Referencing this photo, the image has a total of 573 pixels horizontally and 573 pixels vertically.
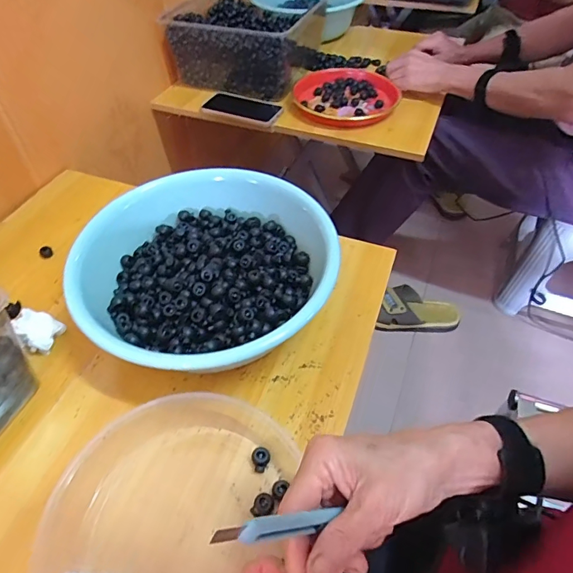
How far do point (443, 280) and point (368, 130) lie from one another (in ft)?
2.22

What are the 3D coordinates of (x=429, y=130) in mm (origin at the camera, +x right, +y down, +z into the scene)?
(291, -321, 864)

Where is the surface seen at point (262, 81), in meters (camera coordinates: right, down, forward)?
(-0.051, -0.422, 0.846)

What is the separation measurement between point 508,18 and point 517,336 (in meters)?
1.02

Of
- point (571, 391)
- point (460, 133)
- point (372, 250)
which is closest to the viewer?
point (372, 250)

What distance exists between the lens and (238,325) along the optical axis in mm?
469

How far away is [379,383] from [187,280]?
0.71 m

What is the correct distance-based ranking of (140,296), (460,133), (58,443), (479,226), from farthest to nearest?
(479,226) > (460,133) > (140,296) > (58,443)

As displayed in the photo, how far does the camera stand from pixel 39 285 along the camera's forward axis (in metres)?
0.56

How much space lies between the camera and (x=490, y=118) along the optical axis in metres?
0.81

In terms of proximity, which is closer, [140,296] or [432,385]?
[140,296]

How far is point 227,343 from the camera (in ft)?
1.50

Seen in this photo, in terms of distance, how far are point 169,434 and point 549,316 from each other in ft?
3.35

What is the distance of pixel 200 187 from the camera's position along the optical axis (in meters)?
0.57

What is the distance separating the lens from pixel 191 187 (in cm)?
57.0

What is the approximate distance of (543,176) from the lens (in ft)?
2.68

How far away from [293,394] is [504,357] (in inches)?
32.16

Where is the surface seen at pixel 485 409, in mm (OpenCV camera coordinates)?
(488, 301, 1087)

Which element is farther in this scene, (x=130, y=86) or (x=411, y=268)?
(x=411, y=268)

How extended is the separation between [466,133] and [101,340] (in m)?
0.77

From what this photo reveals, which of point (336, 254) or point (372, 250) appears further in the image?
point (372, 250)

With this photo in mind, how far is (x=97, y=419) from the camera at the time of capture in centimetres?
45.0

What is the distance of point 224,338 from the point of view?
45.6 cm
